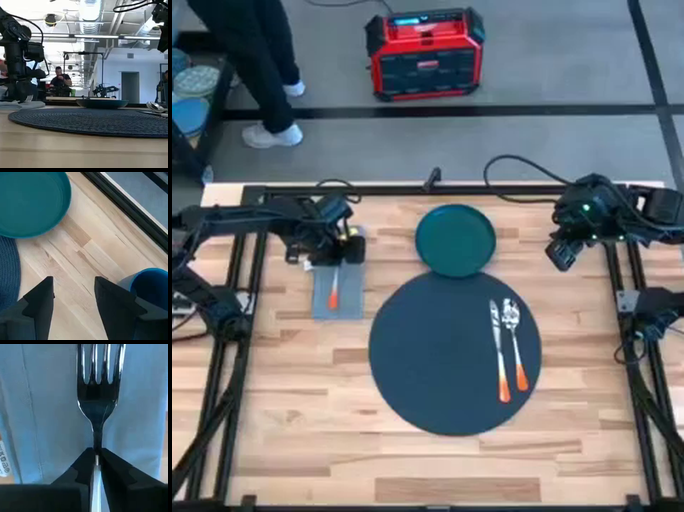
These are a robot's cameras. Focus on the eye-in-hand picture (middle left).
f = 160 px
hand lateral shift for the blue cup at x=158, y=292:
right by 15.3 cm
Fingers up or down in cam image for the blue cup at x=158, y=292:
down
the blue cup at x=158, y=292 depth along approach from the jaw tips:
13.1 cm
